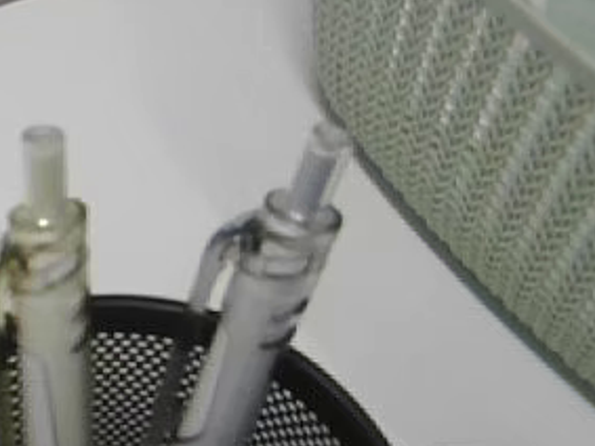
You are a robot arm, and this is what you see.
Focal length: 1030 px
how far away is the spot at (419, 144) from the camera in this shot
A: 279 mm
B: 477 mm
A
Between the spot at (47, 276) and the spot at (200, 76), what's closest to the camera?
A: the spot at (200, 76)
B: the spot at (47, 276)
B
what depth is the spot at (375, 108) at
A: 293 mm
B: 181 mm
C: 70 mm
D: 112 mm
A
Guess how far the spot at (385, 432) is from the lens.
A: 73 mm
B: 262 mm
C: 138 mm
B
